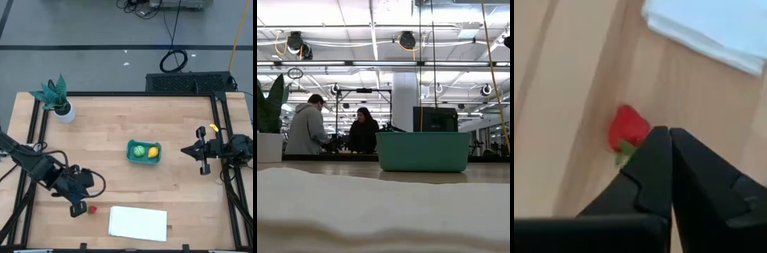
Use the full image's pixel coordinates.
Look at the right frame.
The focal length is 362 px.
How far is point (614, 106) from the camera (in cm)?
27.1
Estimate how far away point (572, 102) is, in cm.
26.2
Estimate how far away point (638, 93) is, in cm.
27.7
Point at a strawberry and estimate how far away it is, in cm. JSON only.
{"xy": [628, 127], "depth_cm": 24.8}
